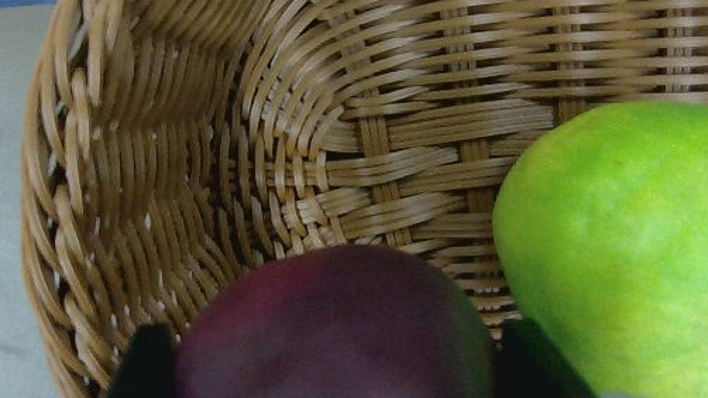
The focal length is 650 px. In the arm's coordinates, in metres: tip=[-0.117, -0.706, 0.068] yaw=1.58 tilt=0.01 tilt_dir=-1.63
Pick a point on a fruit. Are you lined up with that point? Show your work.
Fruit: at (612, 219)
Spot straight below the gripper: (334, 350)
Offset right in the image ≈ 0.063 m
Offset up in the image ≈ 0.033 m
Image right, in the arm's axes = (cos(yaw), sin(yaw)) = (cos(1.58), sin(1.58)) = (-0.009, 1.000)
Image up, in the arm's axes = (-sin(yaw), cos(yaw)) = (-1.000, -0.009)
Move = offset right × image right + offset up × image up = 0.063 × (-0.009, 1.000) + 0.033 × (-1.000, -0.009) = (-0.034, 0.063) m
Goal = tip + move = (-0.117, -0.706) + (-0.034, 0.063) = (-0.151, -0.643) m
Distance to move = √((-0.034)² + 0.063²) = 0.072 m
Lined up (within 0.02 m)? 0.072 ≥ 0.02, so no
